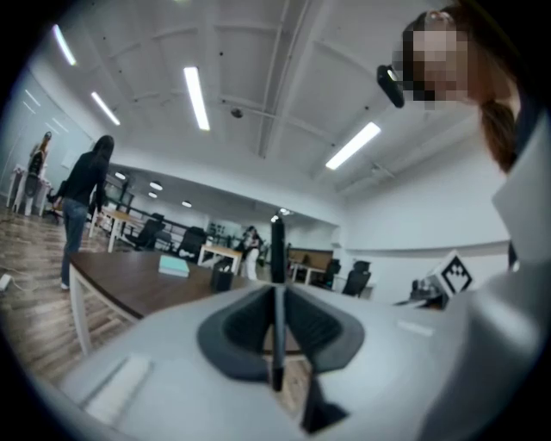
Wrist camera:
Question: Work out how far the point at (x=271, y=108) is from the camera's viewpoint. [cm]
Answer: 201.6

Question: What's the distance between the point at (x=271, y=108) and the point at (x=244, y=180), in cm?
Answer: 173.1

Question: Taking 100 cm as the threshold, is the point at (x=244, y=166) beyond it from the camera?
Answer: Yep.

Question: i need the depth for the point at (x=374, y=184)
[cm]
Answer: 274.1

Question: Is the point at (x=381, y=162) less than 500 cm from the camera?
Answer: Yep.

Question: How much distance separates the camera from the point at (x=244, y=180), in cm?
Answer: 314.3

